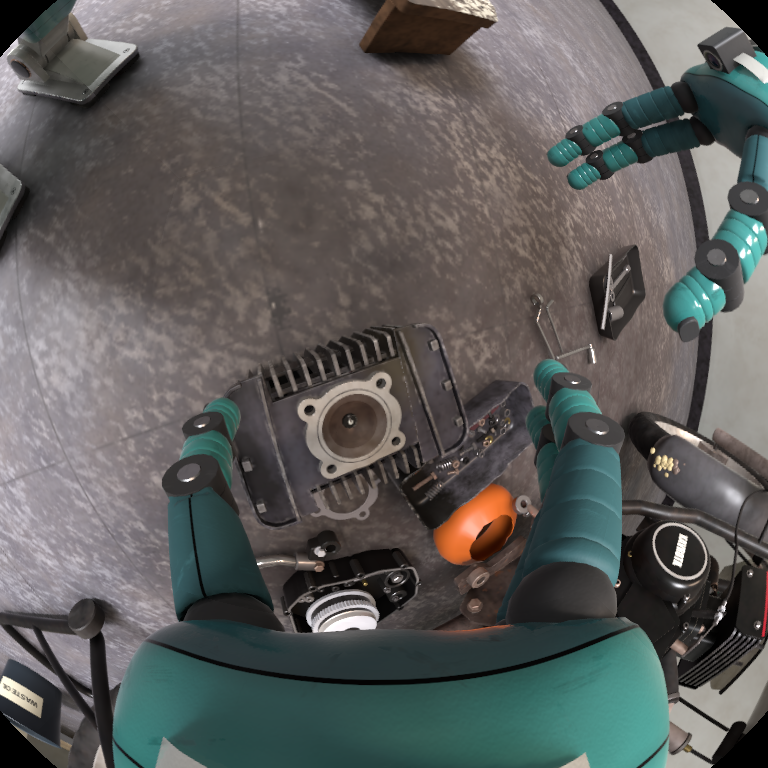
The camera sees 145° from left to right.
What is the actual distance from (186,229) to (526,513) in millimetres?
527

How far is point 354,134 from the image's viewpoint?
261mm

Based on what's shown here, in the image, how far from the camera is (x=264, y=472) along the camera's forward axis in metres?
0.23

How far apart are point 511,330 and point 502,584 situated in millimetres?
363

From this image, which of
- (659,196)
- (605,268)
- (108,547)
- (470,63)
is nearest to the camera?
(108,547)

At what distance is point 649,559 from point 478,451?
0.949 feet

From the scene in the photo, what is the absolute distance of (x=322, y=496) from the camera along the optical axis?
0.25 metres

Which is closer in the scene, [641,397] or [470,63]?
[470,63]

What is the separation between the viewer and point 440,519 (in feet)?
1.20

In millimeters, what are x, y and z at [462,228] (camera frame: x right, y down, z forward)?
(99, -196, 340)

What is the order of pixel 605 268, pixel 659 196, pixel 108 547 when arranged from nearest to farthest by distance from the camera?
pixel 108 547, pixel 605 268, pixel 659 196

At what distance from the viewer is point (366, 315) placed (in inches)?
12.47

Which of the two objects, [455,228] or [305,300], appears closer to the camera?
[305,300]

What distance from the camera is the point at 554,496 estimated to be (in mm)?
53

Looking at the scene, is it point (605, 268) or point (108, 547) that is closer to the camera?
point (108, 547)

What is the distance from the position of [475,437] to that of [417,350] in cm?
20.9

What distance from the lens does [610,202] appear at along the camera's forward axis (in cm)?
47.6

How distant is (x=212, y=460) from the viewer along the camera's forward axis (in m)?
0.08

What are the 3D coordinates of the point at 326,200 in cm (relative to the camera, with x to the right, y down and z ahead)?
(-5.9, -19.0, 27.1)

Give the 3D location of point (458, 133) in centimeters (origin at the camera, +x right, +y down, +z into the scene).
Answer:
(10.1, -34.1, 30.7)

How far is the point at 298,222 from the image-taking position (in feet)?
0.87

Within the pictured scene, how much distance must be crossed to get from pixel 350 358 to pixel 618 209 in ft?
2.50

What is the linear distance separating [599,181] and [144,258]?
81.9cm
